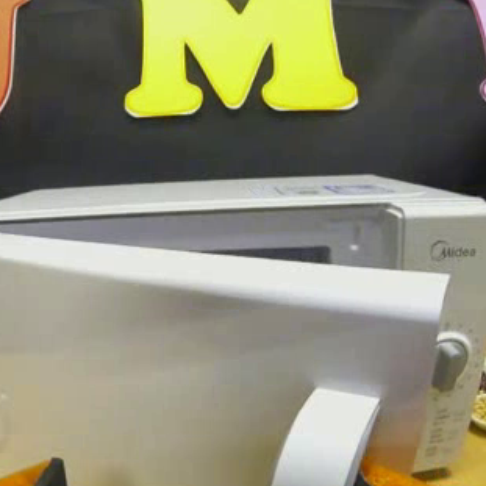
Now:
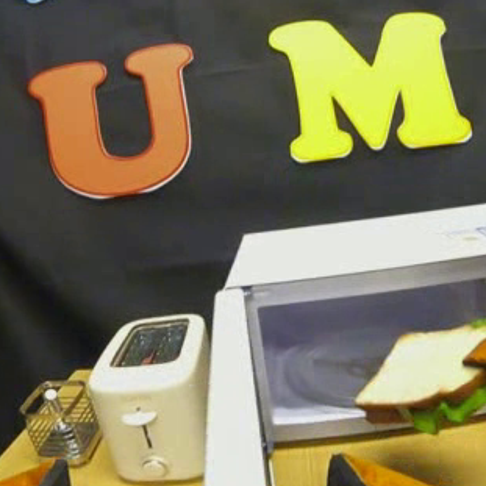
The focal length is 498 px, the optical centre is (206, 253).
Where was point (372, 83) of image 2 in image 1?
[238, 33]
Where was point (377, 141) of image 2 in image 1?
[234, 98]
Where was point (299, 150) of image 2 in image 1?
[135, 103]
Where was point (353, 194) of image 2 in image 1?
[198, 157]
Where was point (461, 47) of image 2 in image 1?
[357, 3]
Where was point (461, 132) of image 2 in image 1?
[344, 97]
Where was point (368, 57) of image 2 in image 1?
[237, 4]
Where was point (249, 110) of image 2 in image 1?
[86, 55]
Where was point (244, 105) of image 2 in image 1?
[82, 49]
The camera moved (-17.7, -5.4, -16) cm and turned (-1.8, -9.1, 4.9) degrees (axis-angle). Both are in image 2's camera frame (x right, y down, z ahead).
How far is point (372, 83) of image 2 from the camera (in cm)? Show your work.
Match in image 1: (238, 33)
Lens distortion: too large to triangulate
Depth ≈ 81.5 cm
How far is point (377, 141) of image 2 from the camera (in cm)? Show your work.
Match in image 1: (234, 98)
Lens distortion: too large to triangulate
Depth ≈ 83.5 cm
